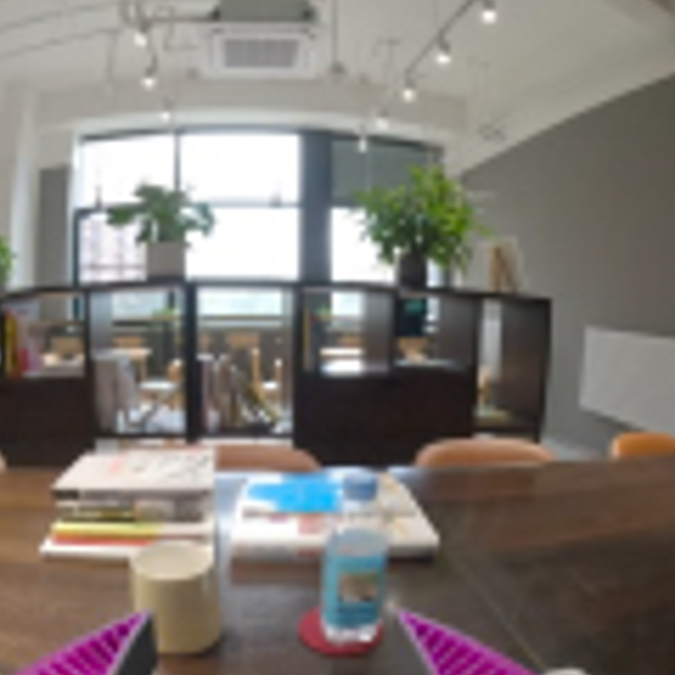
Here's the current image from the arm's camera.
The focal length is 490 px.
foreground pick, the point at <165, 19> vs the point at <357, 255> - the point at <165, 19>
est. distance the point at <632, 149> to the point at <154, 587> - 14.3 feet
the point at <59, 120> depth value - 17.6 feet
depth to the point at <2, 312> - 5.2 feet
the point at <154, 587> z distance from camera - 1.2 feet
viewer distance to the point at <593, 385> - 12.8 feet
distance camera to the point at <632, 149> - 10.7 feet
